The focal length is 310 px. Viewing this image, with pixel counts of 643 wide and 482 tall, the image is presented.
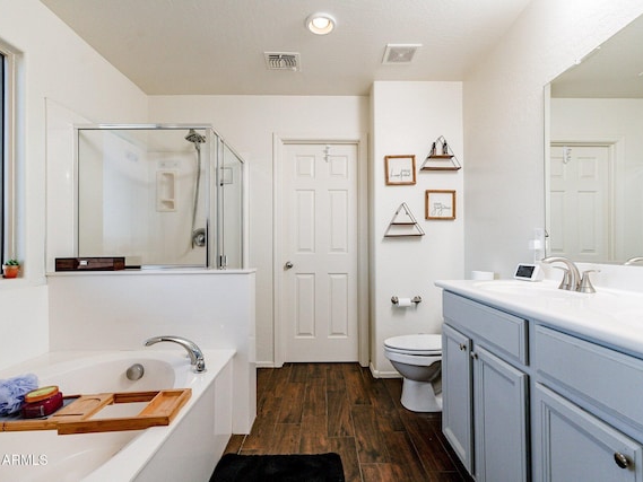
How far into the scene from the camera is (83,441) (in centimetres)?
120

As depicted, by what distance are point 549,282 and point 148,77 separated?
304cm

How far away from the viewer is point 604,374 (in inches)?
26.3

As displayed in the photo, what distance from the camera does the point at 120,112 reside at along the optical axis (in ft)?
7.80

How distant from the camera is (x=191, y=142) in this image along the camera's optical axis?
6.75ft

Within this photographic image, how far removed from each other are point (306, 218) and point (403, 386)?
154 cm

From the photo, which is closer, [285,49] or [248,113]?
[285,49]

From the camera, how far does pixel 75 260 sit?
5.78 ft

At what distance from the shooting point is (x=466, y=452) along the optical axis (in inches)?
50.4

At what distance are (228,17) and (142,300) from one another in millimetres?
1691

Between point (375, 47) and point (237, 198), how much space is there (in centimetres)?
149

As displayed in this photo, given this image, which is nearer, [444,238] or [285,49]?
[285,49]

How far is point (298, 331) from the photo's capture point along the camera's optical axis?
9.12ft

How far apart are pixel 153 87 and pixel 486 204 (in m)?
2.78

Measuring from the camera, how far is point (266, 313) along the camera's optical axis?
271cm

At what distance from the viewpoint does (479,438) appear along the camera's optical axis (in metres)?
1.19

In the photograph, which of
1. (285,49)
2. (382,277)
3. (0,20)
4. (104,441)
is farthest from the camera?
(382,277)

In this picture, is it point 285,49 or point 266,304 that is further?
point 266,304

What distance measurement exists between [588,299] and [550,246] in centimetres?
52

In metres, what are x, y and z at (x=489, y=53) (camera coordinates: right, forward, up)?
(1.14, 2.07, 1.27)

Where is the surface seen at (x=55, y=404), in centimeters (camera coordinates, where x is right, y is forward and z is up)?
(-97, 115, -60)

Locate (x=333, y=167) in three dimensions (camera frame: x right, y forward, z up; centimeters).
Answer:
(11, 279, 66)

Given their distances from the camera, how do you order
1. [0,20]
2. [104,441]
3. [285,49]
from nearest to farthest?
1. [104,441]
2. [0,20]
3. [285,49]
